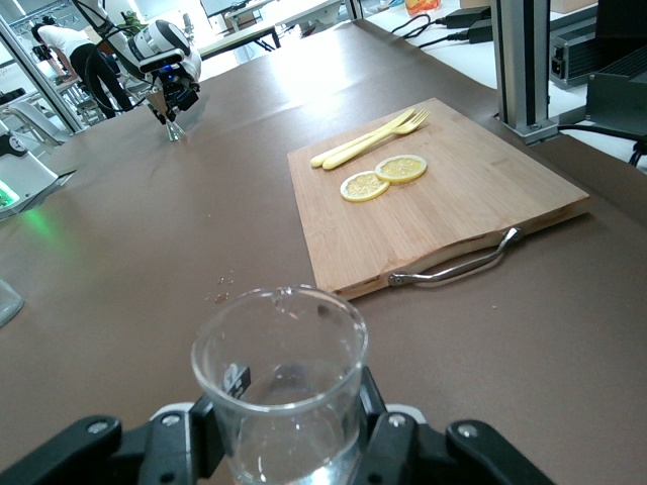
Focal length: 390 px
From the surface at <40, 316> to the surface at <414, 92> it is 0.644 metres.
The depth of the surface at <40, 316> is 0.493 metres.
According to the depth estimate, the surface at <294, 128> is 0.721 metres from the camera.
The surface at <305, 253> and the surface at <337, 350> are 0.263 metres apart.
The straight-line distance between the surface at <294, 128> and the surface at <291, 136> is 0.037 metres.
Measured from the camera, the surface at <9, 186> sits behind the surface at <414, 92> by 0.231 metres.
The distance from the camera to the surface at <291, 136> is 0.692 metres.
